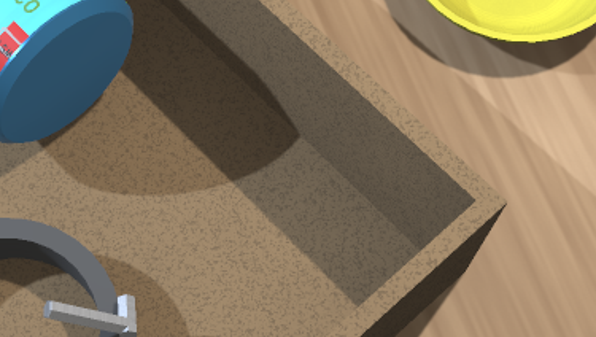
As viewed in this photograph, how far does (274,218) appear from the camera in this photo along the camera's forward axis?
1.542 feet

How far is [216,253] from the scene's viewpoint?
1.518ft

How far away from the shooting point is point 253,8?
0.43 meters

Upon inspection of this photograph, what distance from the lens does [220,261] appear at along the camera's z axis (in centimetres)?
46.1

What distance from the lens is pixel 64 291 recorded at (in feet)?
1.49
